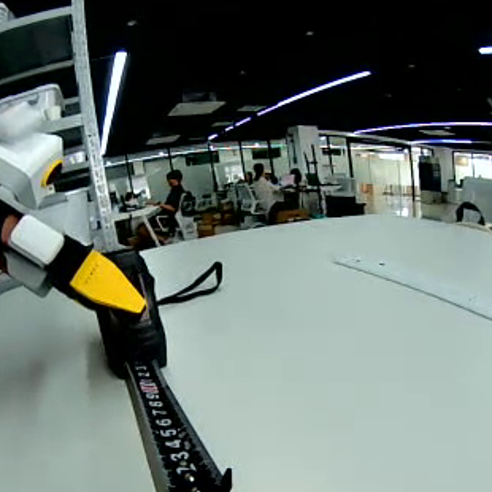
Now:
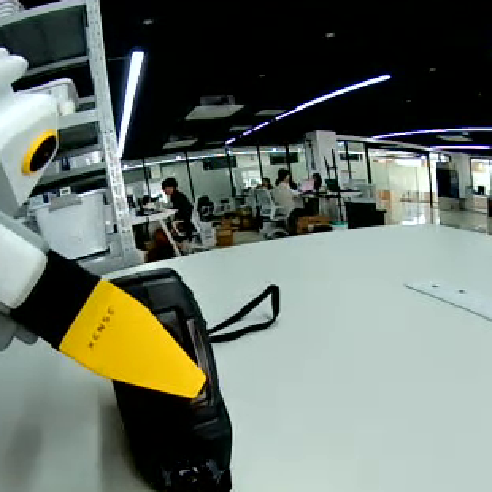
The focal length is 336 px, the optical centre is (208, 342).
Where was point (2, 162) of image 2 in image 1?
[31, 182]
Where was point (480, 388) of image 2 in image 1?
[359, 323]
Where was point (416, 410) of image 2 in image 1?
[300, 334]
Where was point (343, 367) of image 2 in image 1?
[257, 313]
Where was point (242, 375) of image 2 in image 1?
[186, 320]
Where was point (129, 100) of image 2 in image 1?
[112, 99]
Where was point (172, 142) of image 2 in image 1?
[155, 138]
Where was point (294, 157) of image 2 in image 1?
[276, 152]
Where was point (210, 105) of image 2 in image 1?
[192, 102]
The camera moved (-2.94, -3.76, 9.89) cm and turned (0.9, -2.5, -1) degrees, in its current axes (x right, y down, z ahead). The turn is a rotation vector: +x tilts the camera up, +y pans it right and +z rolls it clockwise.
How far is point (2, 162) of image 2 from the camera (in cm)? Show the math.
Match in image 1: (31, 182)
Lens distortion: too large to triangulate
Depth by eye ≈ 10.9 cm
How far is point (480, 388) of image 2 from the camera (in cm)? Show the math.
Match in image 1: (359, 323)
Lens distortion: too large to triangulate
Depth by eye ≈ 15.4 cm
